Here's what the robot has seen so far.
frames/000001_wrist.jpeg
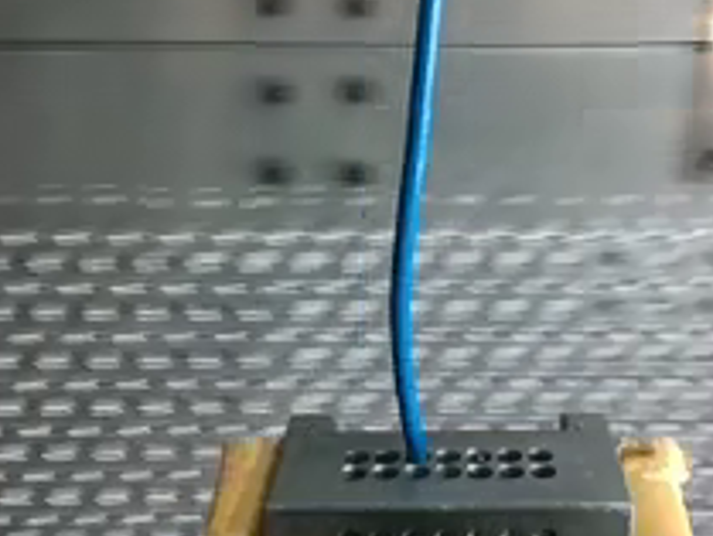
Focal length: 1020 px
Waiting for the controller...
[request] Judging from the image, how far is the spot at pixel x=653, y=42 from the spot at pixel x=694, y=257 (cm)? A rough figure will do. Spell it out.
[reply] Eight centimetres
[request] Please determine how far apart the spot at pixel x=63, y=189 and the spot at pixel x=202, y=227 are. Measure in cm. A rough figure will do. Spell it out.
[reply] Five centimetres
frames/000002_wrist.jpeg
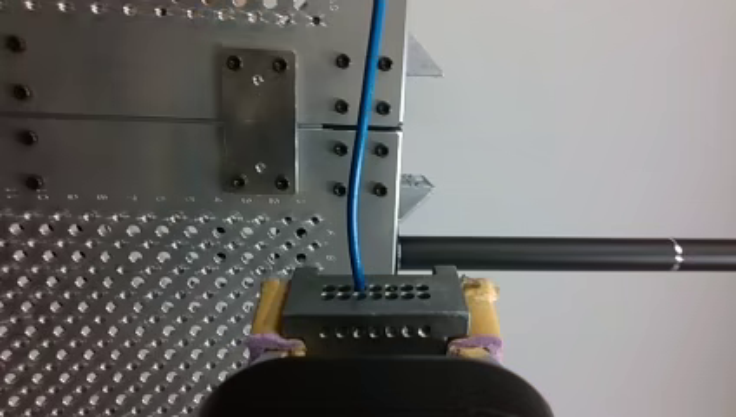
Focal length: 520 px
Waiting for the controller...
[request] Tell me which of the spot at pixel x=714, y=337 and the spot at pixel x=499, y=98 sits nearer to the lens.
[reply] The spot at pixel x=499, y=98
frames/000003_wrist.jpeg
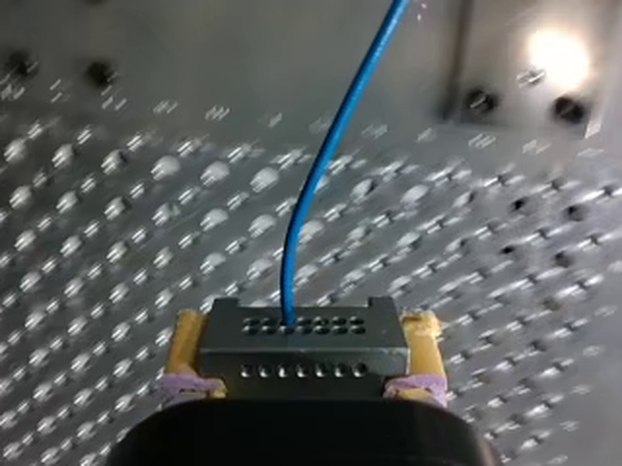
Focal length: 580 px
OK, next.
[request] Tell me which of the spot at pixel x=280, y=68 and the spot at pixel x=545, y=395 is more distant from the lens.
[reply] The spot at pixel x=545, y=395
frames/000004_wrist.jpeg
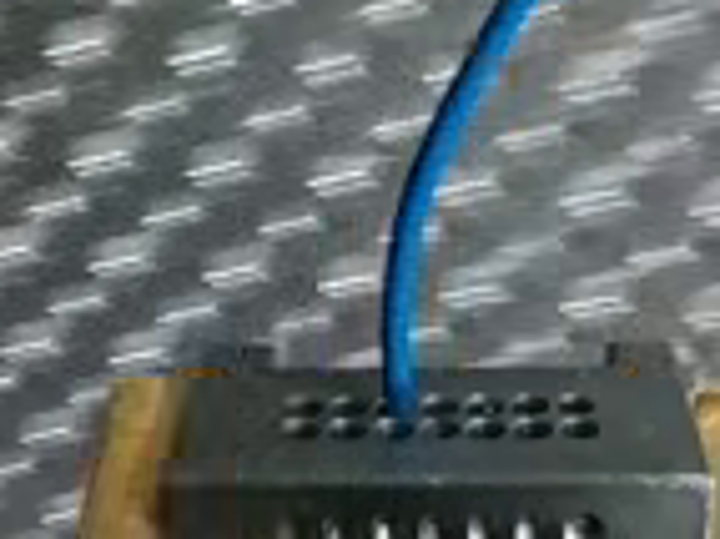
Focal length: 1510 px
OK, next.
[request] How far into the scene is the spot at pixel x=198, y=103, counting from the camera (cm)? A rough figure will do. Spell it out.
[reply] Twenty-four centimetres
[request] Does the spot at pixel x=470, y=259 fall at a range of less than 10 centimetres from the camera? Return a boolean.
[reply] False
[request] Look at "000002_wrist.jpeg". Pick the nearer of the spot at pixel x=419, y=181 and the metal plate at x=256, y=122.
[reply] The metal plate at x=256, y=122
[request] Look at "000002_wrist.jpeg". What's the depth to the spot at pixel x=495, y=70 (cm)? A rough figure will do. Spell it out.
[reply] Forty-one centimetres
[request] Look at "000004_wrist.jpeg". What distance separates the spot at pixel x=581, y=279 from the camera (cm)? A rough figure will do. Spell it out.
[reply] Twenty-four centimetres
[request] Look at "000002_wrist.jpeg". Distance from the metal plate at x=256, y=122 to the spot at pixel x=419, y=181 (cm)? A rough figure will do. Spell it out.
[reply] Fourteen centimetres
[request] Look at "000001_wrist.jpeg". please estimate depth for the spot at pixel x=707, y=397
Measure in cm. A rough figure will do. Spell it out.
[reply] Forty-one centimetres
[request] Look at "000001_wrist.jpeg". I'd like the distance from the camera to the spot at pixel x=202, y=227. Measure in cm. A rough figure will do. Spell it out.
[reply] Forty-one centimetres
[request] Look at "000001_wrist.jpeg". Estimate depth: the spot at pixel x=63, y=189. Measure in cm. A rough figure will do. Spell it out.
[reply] Forty-one centimetres
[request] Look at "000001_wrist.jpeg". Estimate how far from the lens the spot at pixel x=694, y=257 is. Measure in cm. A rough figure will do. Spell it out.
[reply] Forty centimetres
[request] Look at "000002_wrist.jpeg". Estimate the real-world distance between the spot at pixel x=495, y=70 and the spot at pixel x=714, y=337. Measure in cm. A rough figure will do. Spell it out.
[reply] Thirty-three centimetres
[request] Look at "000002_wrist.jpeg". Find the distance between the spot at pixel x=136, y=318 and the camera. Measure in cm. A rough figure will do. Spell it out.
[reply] Forty centimetres
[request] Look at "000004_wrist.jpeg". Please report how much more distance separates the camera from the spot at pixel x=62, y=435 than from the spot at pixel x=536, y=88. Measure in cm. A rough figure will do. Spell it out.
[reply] Six centimetres
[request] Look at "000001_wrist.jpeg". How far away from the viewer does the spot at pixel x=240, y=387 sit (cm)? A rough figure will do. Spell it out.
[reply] Forty-two centimetres
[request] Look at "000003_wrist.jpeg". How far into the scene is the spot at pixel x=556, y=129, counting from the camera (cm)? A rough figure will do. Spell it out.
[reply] Twenty-one centimetres
